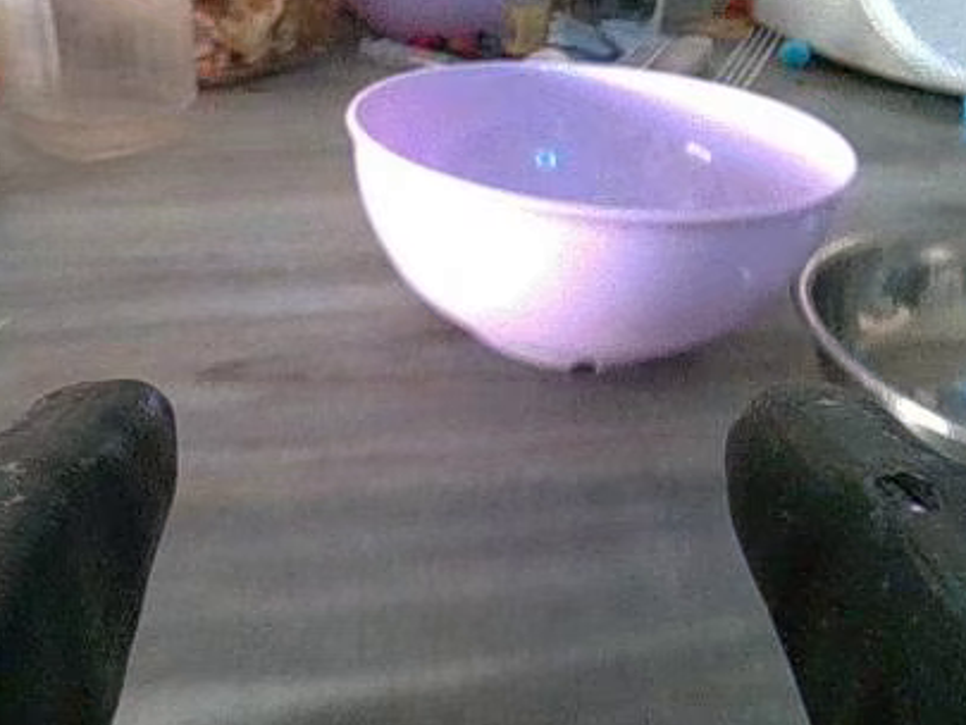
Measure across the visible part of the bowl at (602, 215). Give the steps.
Real size ≈ 10.9 cm
Edges: (368, 215), (831, 215)
Size in the image = 831 - 368 = 463 px
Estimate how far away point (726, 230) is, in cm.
20.4
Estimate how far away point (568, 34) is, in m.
0.579
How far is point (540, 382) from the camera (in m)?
0.255
